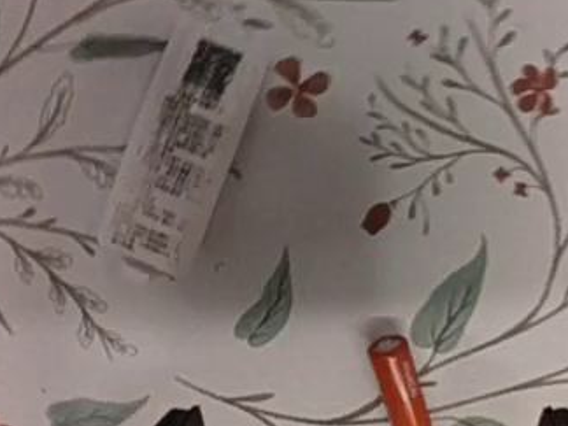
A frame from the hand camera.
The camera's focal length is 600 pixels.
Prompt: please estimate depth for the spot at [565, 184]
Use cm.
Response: Approximately 13.9 cm

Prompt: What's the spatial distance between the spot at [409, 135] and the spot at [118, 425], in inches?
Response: Approximately 4.3 in

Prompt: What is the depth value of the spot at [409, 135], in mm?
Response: Approximately 137 mm

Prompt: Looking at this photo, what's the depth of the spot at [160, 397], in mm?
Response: Approximately 153 mm

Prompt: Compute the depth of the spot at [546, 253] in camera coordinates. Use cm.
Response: Approximately 14.2 cm

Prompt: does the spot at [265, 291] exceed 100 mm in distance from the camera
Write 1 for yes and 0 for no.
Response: 1

